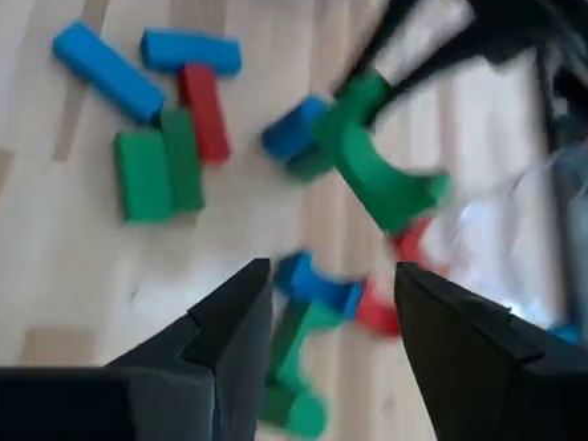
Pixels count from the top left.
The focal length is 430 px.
[request] Let me know the depth of the green block located at (x=177, y=121). A rough figure will do. Write numbers in words.
[reply] thirty-one centimetres
[request] right shift needed to reach the green block located at (x=177, y=121)?
[reply] no
[request] Along the line the hand is pointing, how far ahead of the fingertips does the red bar located at (x=198, y=80) lie? A rough figure will do. Write numbers in words.
[reply] twenty-four centimetres
[request] Follow the gripper's pointing line: does it get within 5 centimetres of the red bar located at (x=198, y=80)?
[reply] no
